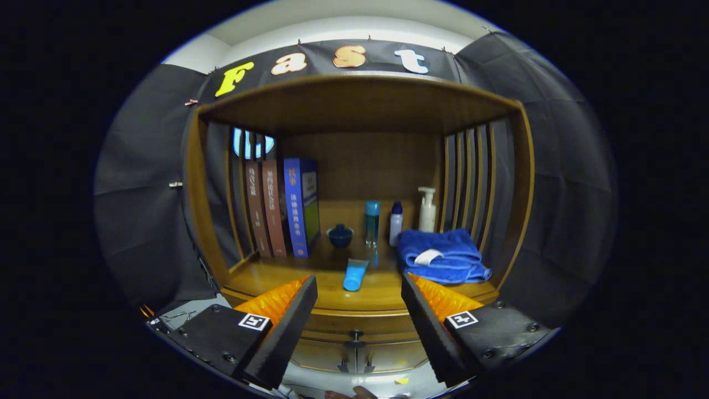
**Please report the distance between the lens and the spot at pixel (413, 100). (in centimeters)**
25.5 cm

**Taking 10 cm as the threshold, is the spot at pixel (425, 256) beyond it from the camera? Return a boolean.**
true

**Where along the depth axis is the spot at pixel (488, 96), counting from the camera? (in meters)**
0.178 m

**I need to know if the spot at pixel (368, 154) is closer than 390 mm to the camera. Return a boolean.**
false

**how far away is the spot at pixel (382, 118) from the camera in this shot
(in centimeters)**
38.0 cm

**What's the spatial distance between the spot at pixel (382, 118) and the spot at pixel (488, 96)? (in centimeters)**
25.6 cm

